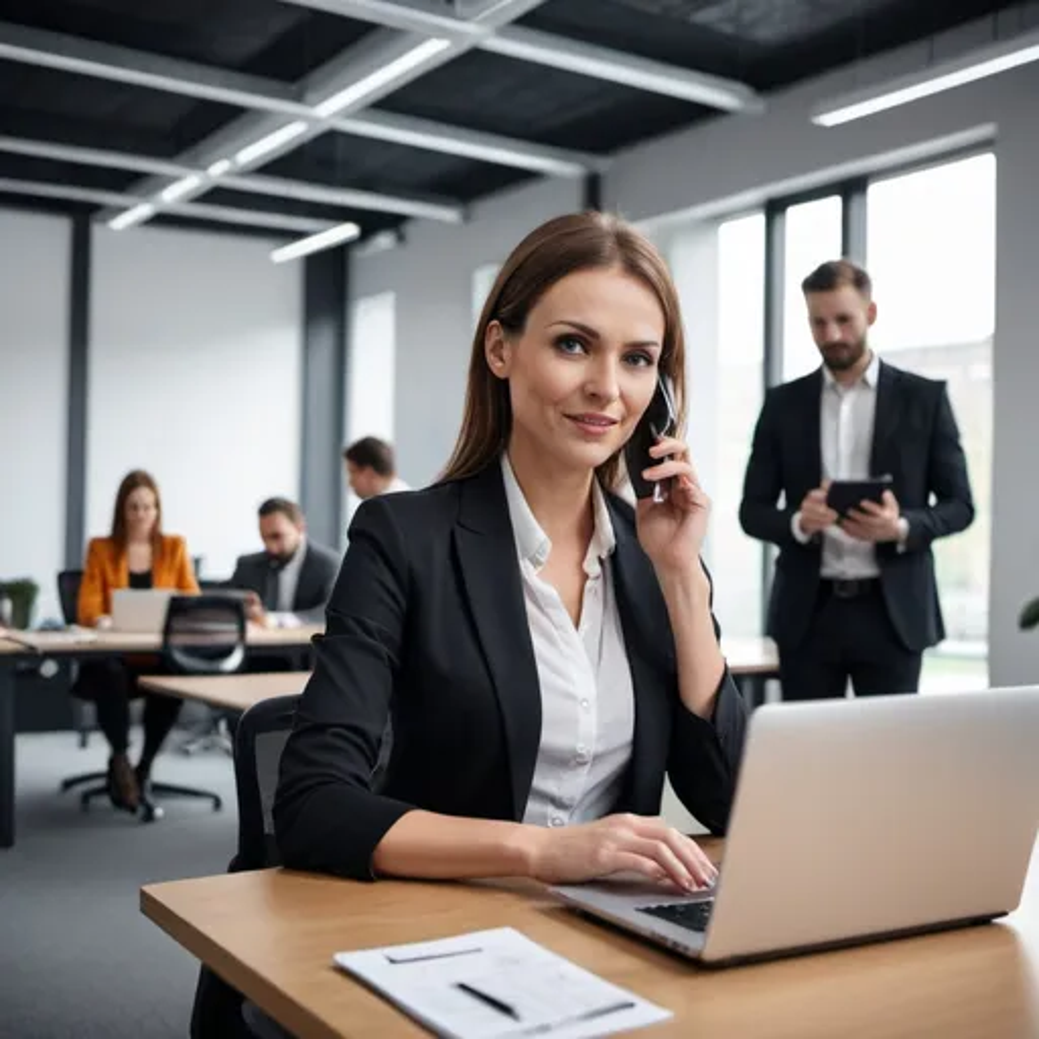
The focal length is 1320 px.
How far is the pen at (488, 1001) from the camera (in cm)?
98.1
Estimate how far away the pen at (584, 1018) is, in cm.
96.6
